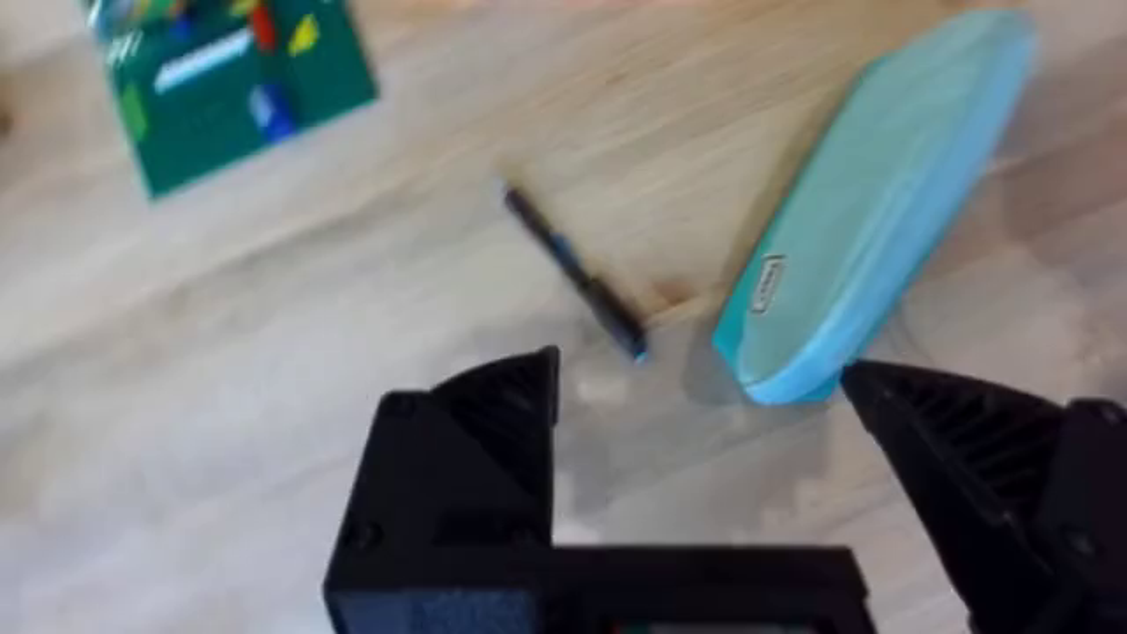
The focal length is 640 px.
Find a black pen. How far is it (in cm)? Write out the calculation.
Pixel: (617, 317)
Endpoints: (502, 191), (646, 351)
Size in the image = √((646 − 502)² + (351 − 191)²) = 215 px
True size ≈ 13.2 cm
Distance from the camera = focal length × true size ÷ size in the image = 640 × 13.2 ÷ 215 = 39.3 cm
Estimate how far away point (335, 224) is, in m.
0.412
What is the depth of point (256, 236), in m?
0.414
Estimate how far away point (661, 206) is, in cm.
40.1
